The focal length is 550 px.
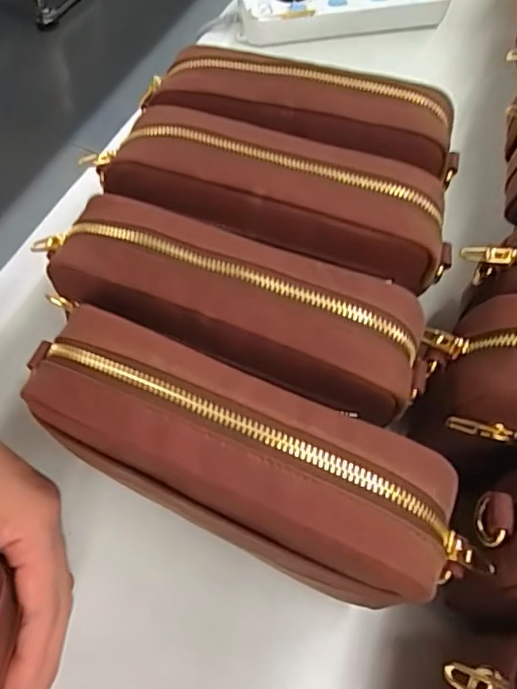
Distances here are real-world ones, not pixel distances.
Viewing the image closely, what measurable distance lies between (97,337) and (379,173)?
0.173 m

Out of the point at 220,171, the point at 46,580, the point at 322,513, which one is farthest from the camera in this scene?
the point at 220,171

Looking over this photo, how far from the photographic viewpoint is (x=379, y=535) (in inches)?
8.76

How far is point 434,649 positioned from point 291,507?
0.166 m

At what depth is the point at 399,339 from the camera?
0.266m

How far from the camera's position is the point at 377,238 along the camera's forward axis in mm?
293

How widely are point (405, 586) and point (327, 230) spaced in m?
0.167

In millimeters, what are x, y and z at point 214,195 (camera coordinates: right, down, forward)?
(-26, -84, 298)

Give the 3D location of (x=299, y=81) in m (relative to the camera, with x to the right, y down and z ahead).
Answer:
(0.023, -0.161, 0.326)

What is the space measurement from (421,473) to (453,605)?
0.123 metres

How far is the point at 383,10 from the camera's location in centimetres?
54.5

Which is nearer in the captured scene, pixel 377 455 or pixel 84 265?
pixel 377 455

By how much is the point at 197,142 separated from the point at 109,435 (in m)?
0.167

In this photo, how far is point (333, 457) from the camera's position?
22.8 centimetres

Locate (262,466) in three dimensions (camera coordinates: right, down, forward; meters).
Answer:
(-0.001, 0.046, 0.224)

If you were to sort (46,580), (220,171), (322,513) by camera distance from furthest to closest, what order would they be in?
(220,171), (46,580), (322,513)

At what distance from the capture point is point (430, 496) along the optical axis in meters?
0.236

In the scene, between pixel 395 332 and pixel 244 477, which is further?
pixel 395 332

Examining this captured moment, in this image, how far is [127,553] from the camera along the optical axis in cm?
31.5

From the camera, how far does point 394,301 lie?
0.882ft

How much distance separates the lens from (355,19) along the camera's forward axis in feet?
1.786

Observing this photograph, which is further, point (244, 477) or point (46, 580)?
point (46, 580)

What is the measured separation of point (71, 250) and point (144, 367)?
81 mm
